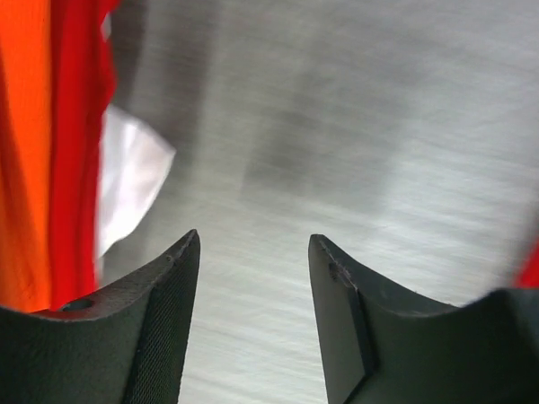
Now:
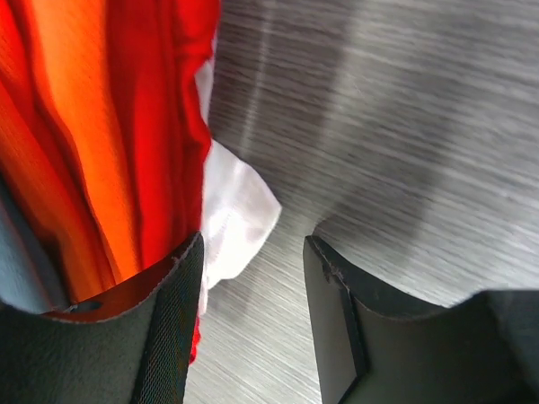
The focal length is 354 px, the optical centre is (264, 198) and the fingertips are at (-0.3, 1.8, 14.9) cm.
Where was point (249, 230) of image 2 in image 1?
[140, 183]
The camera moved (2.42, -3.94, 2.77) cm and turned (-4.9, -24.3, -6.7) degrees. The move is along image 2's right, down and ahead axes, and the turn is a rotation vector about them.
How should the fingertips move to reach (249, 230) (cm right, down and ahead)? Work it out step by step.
Match in image 1: (140, 183)
Lens distortion: small
With the camera's turn undone = (140, 183) rotated by (4.9, 24.3, 6.7) degrees = (299, 149)
Parallax in y = 149 - 230 = -81 px
Pixels from centre = 149 - 198 = -49 px
Depth = (focal length * move down - pixels from centre * move ahead) / parallax = (354 * (-3.94) - (-49) * 2.77) / (-81) = (-1394.76 - (-135.73)) / (-81) = -1259.03 / (-81) = 15.5 cm
Right of the camera = (x - centre x) * depth / focal length = (249 - 264) * 15.5 / 354 = -0.7 cm
Down from the camera = (y - centre y) * depth / focal length = (230 - 198) * 15.5 / 354 = 1.4 cm
From the fingertips = (right, down, depth) - fingertips = (-0.7, 1.4, 15.5) - (-0.3, 1.8, 14.9) = (-0.4, -0.4, 0.6) cm
If I closed now, would that point be between the fingertips? maybe
